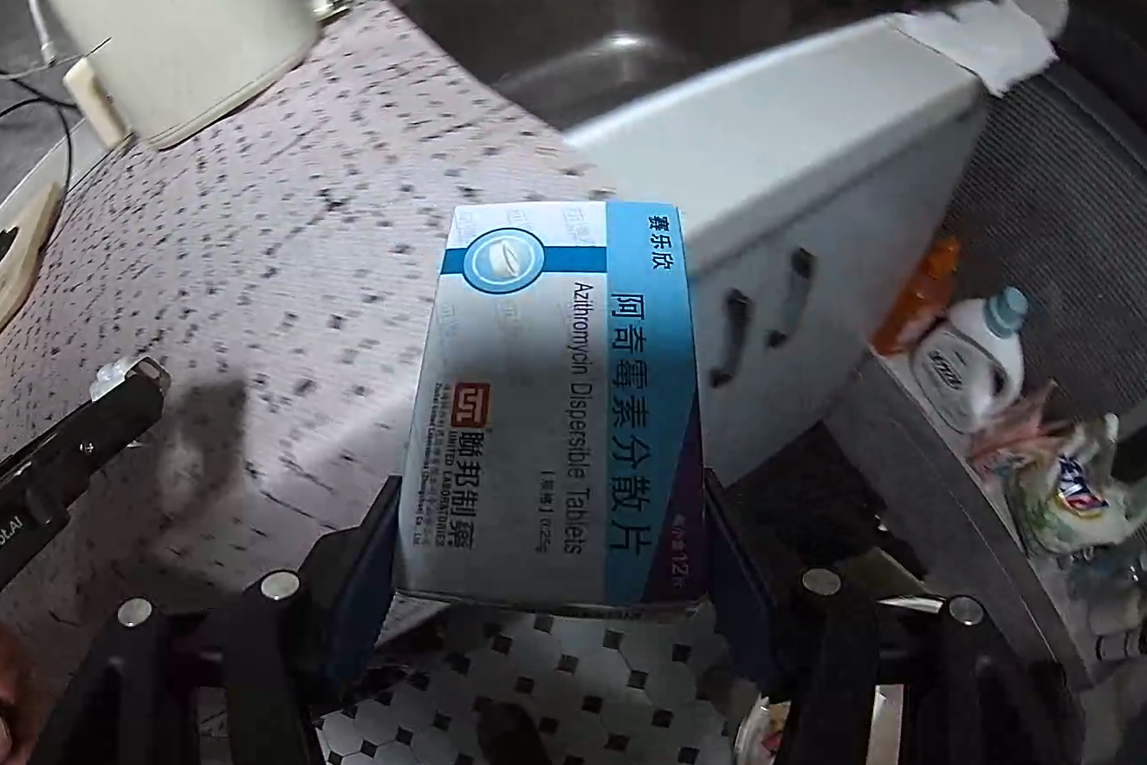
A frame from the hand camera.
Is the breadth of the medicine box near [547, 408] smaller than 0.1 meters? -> yep
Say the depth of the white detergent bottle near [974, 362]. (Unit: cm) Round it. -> 56 centimeters
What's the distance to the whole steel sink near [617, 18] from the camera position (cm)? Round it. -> 53 centimeters
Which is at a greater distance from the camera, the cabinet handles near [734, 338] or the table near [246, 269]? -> the cabinet handles
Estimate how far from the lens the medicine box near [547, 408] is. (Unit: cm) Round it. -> 11 centimeters
